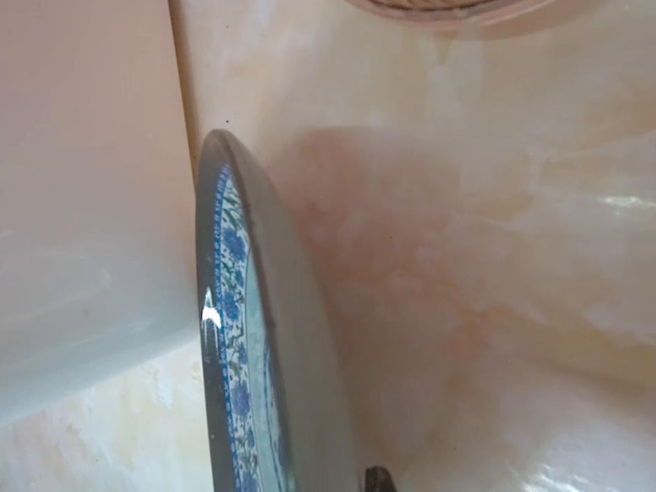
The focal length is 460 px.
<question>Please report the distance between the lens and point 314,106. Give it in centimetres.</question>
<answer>15.1</answer>
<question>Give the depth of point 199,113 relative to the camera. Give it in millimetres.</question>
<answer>189</answer>
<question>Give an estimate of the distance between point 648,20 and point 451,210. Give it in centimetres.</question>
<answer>5.8</answer>
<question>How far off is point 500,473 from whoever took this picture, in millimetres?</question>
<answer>127</answer>
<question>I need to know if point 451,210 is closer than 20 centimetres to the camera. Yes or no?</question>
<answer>Yes</answer>
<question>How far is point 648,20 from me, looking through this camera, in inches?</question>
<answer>3.6</answer>
